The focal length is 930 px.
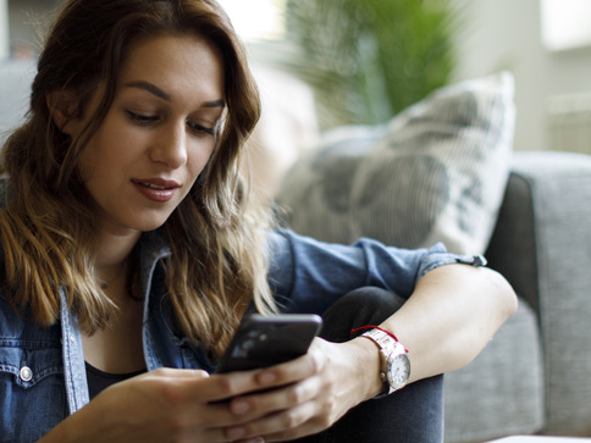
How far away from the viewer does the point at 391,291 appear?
3.97 ft

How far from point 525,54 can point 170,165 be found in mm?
2425

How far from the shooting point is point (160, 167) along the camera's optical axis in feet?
3.20

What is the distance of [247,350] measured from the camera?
0.64 meters

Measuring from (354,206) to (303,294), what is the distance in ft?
1.84

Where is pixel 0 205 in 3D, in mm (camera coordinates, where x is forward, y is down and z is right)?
(990, -17, -319)

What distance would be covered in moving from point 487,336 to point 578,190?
702mm

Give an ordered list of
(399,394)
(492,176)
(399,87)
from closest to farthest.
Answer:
(399,394), (492,176), (399,87)

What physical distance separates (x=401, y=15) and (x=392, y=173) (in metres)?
1.42

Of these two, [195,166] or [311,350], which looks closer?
[311,350]

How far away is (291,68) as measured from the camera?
127 inches

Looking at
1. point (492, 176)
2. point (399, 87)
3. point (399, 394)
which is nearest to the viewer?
point (399, 394)

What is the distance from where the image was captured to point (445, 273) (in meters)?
1.14

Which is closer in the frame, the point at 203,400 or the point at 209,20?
the point at 203,400

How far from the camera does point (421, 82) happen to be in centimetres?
306

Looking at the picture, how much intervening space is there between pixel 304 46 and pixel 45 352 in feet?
7.68

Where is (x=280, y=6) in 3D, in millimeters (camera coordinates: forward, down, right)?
(3167, -726, -53)

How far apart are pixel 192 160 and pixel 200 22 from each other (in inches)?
5.9

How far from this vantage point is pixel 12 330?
919mm

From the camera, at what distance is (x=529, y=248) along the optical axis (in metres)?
1.70

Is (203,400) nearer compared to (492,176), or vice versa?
(203,400)

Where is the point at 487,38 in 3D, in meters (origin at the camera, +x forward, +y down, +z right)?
(3.29, -0.63, 0.66)

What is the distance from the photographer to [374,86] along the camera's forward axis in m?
3.08
